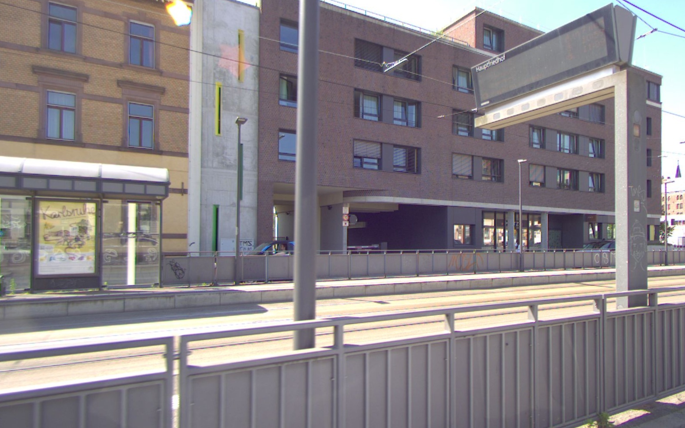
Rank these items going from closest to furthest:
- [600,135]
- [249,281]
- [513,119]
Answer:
[513,119] < [249,281] < [600,135]

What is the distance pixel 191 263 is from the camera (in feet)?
41.0

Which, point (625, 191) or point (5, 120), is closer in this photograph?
point (625, 191)

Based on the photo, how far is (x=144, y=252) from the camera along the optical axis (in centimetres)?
2088

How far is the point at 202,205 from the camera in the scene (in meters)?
22.3

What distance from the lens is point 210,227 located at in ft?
73.6

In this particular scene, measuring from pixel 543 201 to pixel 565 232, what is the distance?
5644mm

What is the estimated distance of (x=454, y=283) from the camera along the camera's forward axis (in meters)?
13.9

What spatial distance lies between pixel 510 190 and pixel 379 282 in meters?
22.6

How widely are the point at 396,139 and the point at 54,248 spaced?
20082 mm

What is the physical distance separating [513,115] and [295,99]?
3.18m

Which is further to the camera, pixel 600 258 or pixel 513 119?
pixel 600 258

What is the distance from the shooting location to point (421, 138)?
28.2 m

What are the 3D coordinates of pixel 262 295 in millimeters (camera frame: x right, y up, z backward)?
(-1990, -1992, -11062)

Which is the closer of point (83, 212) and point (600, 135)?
point (83, 212)

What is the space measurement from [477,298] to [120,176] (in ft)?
30.0

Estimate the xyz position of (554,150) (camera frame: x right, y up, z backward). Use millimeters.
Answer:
(17181, 4931, -34239)

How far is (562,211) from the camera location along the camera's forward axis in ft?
122

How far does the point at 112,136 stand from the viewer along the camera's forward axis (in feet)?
67.5

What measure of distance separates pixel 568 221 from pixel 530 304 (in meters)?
30.6

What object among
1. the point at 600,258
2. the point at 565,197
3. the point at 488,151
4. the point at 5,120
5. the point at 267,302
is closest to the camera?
the point at 267,302

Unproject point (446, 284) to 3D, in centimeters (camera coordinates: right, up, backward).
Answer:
(336, -219, -1378)

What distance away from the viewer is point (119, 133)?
2065cm
